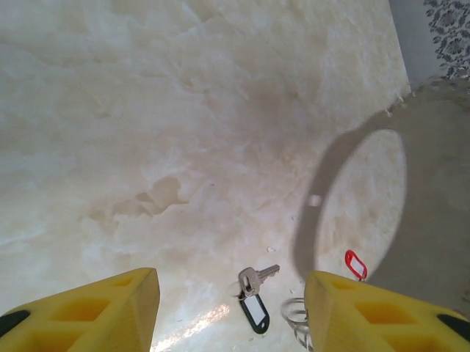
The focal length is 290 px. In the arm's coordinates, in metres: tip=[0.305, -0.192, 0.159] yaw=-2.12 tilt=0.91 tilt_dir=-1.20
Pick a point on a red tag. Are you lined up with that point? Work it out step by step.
Red tag: pixel (355, 263)
Going straight down, the gripper lands at: (107, 262)
Offset right in the picture ≈ 0.314 m
Offset up in the picture ≈ -0.011 m
Picture right, in the arm's axes = (cos(yaw), sin(yaw)) = (cos(-2.12), sin(-2.12)) = (-0.522, -0.853)
Picture up, in the arm's axes = (-sin(yaw), cos(yaw)) = (0.853, -0.522)
Move = offset right × picture right + offset up × picture up = 0.314 × (-0.522, -0.853) + (-0.011) × (0.853, -0.522) = (-0.173, -0.262) m
New position = tip + move = (0.305, -0.192) + (-0.173, -0.262) = (0.132, -0.454) m
Distance to move = √((-0.173)² + (-0.262)²) = 0.314 m
Lined up (within 0.02 m)? 0.314 ≥ 0.02, so no
